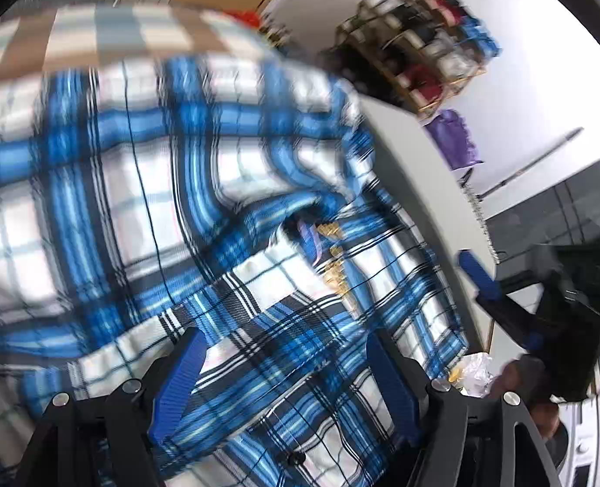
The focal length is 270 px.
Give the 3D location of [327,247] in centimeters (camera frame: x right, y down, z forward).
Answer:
(2.2, 0.3, 21.0)

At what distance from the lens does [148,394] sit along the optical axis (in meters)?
0.061

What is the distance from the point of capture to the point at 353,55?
1.164 meters

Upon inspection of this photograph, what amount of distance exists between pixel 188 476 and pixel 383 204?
310 millimetres

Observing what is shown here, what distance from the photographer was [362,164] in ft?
1.017

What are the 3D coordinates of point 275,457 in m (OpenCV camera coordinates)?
(-0.012, 0.112, 0.108)

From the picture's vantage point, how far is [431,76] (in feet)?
3.028

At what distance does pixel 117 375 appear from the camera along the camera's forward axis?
0.283 feet

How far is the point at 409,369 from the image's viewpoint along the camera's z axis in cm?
7.8

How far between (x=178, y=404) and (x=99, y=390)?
47 millimetres

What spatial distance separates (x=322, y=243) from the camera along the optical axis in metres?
0.207

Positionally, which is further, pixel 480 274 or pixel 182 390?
pixel 480 274

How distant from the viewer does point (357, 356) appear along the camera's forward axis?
0.572ft

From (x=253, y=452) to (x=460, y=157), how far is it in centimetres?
114.7

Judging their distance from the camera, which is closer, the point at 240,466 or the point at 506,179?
the point at 240,466

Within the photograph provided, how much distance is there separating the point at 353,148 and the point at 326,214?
0.413ft

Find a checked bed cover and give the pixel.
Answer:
[80, 32]

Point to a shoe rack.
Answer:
[416, 45]

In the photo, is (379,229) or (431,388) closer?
(431,388)
